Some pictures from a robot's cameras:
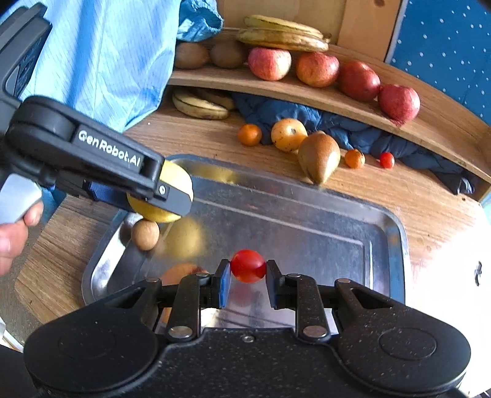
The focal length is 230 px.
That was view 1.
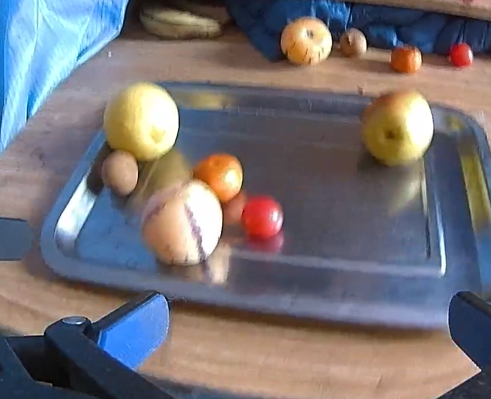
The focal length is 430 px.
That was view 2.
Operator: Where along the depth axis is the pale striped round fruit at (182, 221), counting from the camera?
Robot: about 24.1 cm
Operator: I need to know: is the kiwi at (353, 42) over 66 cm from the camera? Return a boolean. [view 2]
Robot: false
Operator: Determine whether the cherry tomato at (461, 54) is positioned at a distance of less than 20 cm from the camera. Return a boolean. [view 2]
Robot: false
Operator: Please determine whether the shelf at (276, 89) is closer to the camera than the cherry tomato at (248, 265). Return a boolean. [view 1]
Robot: false
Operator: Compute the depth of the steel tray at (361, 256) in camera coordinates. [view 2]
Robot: about 25.8 cm
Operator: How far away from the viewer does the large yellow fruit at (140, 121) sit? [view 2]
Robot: about 29.7 cm
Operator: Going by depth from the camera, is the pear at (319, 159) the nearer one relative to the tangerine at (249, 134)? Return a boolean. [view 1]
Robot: true
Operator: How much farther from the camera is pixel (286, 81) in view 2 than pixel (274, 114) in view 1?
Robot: 9.1 cm
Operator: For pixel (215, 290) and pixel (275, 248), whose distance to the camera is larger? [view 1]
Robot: pixel (275, 248)
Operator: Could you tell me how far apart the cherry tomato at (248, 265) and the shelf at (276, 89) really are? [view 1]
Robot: about 26.4 cm
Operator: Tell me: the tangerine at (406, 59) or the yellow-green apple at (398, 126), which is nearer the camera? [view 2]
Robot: the yellow-green apple
